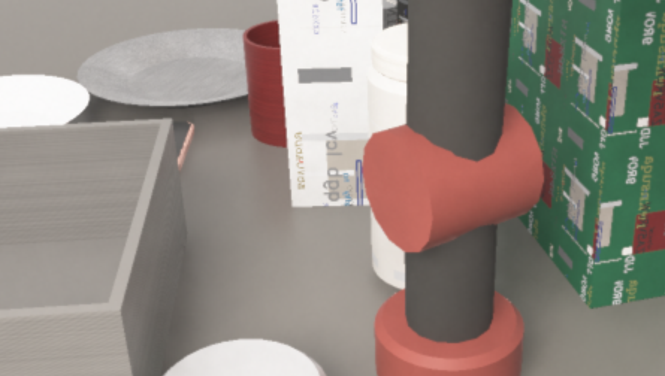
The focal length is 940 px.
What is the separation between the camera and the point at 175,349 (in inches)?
20.84

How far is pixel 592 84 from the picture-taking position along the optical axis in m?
0.499

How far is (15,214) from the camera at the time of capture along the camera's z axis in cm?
62.3

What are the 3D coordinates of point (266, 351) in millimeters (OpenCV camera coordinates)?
(-32, 81, 467)

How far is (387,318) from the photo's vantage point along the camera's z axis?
487 millimetres

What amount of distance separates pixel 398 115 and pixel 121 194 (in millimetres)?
210

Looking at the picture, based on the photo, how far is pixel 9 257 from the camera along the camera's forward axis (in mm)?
619

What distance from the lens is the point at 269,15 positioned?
41.78 inches

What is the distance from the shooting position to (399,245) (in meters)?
0.444

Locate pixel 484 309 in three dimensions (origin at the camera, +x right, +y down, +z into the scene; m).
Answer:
(0.076, 0.061, 0.465)

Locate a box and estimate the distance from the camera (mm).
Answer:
[328, 44], 609 mm

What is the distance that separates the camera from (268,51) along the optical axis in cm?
71.9
